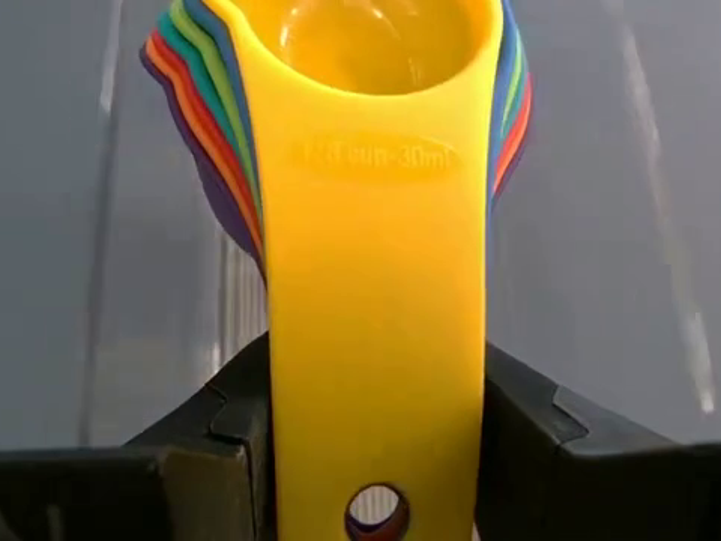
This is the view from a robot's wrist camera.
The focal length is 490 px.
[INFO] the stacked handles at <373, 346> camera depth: 7.2 centimetres
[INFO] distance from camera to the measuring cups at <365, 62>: 8.8 centimetres
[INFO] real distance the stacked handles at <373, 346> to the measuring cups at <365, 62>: 5.1 centimetres
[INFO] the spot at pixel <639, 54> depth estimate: 29.7 centimetres
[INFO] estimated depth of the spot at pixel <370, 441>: 7.3 centimetres
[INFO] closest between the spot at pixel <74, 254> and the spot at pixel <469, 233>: the spot at pixel <469, 233>
